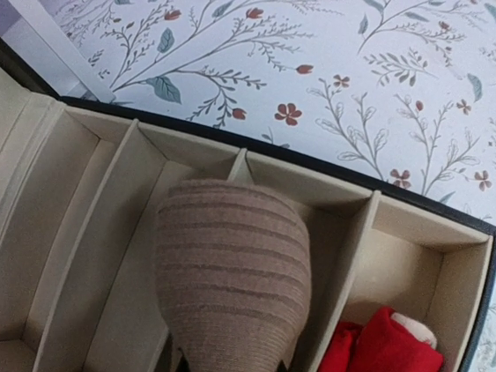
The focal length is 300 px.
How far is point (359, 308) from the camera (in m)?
0.14
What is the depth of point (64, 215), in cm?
18.2
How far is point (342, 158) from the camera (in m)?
0.17
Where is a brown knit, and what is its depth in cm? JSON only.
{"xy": [232, 257], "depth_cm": 8.1}
